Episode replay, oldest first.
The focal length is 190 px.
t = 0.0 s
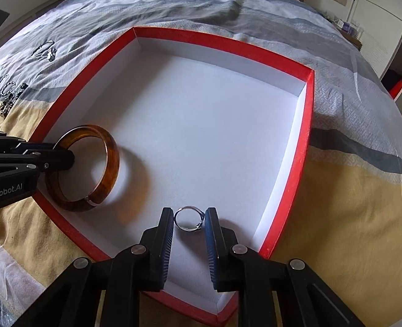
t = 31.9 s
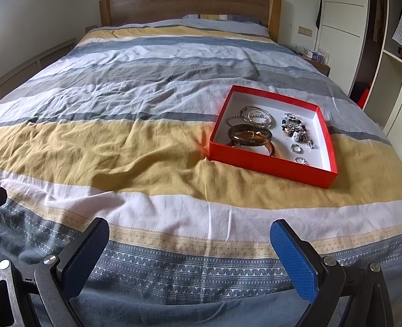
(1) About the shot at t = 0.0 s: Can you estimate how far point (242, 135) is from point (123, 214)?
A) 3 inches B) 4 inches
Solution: B) 4 inches
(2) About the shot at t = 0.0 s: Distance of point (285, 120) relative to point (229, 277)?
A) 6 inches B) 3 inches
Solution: A) 6 inches
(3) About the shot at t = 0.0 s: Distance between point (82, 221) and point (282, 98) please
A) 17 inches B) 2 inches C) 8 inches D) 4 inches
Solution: C) 8 inches
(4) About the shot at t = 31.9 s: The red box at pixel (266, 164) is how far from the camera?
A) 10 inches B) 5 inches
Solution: A) 10 inches
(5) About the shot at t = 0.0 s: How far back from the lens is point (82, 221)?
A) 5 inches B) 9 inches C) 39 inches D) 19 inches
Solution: A) 5 inches
